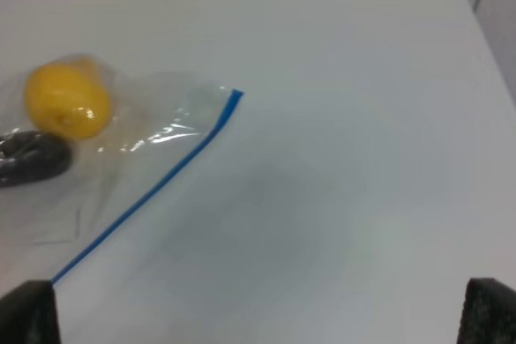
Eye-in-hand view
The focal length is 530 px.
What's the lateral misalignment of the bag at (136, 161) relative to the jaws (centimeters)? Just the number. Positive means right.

-10.3

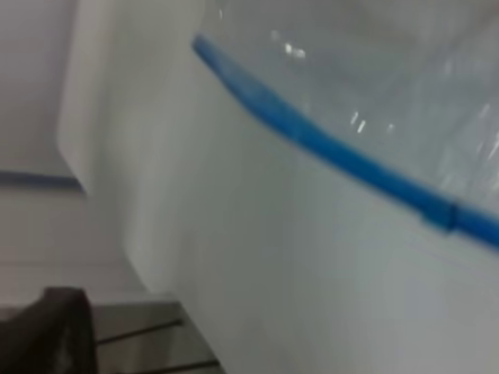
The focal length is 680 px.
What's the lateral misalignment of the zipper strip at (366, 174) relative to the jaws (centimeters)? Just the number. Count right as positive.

1.6

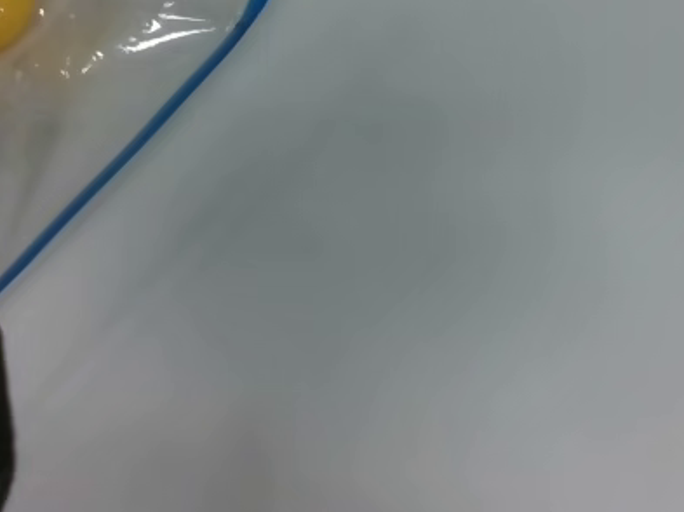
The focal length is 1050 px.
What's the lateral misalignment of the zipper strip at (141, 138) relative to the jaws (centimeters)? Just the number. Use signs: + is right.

-10.7

